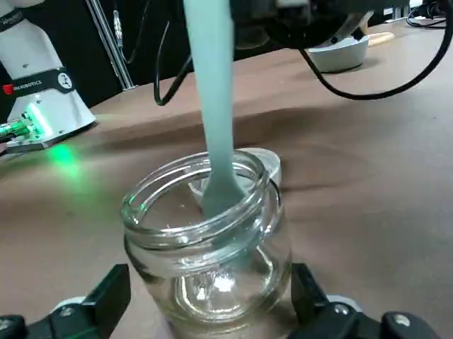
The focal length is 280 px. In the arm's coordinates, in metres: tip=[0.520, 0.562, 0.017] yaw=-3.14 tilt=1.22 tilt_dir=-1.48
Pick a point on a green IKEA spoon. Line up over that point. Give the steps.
Green IKEA spoon: pixel (214, 106)
Where the gripper would land: (221, 288)
Error right in the picture ≈ 0.024 m, ignoring height (the point only appears left of the landing spot because of the viewpoint)
Error up in the picture ≈ 0.016 m
Picture right, in the arm's axes = (cos(yaw), sin(yaw)) = (cos(-3.14), sin(-3.14)) = (-1.000, -0.002)
Picture up, in the arm's axes = (-sin(yaw), cos(yaw)) = (0.002, -1.000)
Move = error right × picture right + error up × picture up = 0.024 × (-1.000, -0.002) + 0.016 × (0.002, -1.000) = (-0.024, -0.016) m
Goal = tip + move = (0.520, 0.562) + (-0.024, -0.016) = (0.496, 0.546) m
Distance to move = √((-0.024)² + (-0.016)²) = 0.029 m
Lined up already (within 0.02 m)? 0.029 ≥ 0.02, so no
